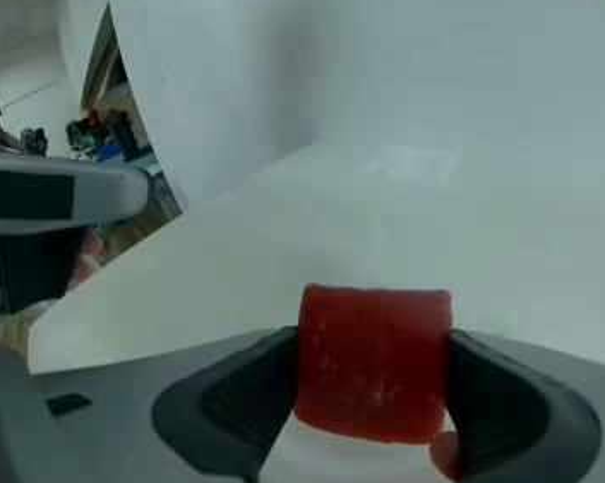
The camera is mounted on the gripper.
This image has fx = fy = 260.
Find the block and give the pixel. <374, 365>
